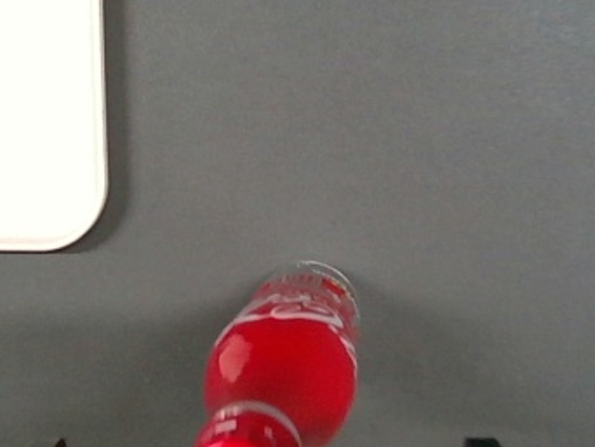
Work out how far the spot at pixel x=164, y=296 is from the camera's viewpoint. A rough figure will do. 34 cm
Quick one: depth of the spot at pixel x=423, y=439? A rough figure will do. 34 cm
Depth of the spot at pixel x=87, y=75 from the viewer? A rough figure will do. 34 cm
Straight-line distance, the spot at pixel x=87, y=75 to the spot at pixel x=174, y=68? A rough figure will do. 4 cm
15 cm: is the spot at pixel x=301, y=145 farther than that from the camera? yes
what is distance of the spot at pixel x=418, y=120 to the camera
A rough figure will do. 33 cm
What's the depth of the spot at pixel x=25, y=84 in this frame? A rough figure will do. 34 cm
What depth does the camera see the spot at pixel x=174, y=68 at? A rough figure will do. 33 cm
